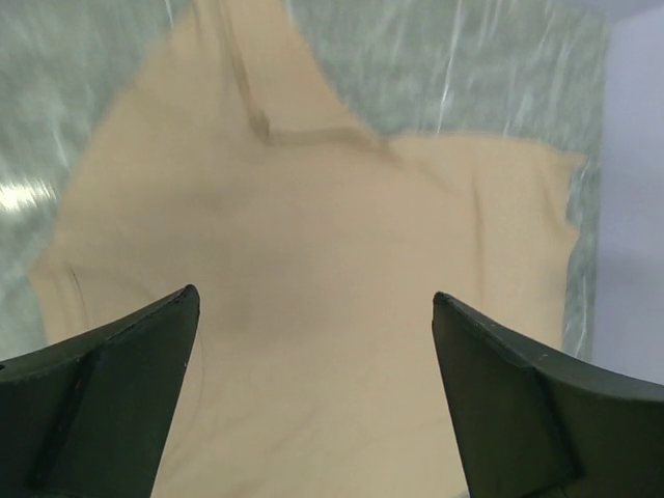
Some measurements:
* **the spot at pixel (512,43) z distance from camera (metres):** 0.496
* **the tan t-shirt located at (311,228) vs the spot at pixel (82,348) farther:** tan t-shirt located at (311,228)
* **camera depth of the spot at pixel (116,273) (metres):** 0.284
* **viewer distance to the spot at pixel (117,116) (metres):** 0.275
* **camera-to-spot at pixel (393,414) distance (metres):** 0.442
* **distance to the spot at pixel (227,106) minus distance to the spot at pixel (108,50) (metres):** 0.047
